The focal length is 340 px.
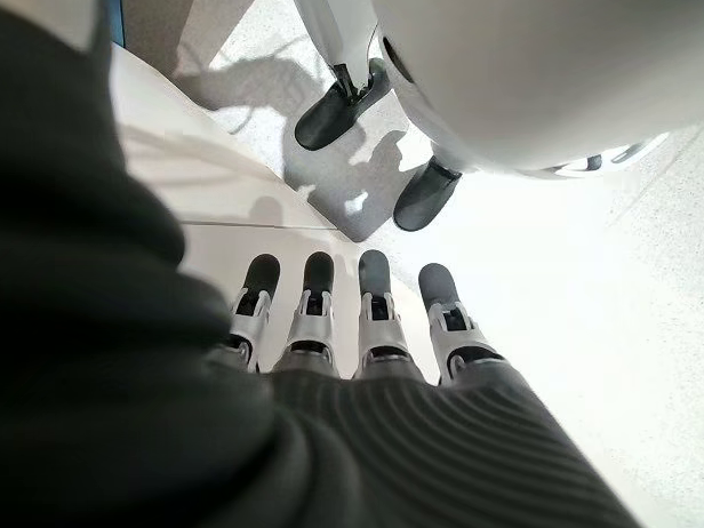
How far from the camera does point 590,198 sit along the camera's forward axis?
0.531 meters

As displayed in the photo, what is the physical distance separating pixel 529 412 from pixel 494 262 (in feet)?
1.738

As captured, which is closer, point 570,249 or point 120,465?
point 120,465

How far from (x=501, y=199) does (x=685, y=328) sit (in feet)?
1.018

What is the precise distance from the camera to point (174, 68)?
0.594 meters

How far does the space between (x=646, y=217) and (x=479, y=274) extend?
0.759 ft

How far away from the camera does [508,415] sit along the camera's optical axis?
6.5 cm

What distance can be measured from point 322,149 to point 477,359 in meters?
0.546

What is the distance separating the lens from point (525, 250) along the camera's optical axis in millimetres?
552

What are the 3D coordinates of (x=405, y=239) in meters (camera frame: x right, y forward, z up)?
(0.087, 0.577, 0.041)

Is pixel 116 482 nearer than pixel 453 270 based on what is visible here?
Yes

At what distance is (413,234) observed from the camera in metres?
0.574

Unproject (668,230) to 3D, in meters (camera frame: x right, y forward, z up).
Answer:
(0.439, 0.516, 0.047)

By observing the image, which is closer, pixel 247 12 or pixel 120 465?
pixel 120 465

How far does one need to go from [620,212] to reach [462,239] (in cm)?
21.3

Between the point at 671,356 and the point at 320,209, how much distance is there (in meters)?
0.563

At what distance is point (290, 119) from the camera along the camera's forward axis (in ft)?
1.901

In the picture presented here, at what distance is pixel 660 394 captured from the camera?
1.765 feet

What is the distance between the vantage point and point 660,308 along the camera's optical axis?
1.725 feet

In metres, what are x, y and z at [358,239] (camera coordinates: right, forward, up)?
(0.010, 0.584, 0.042)

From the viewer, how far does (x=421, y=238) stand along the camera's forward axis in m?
0.573
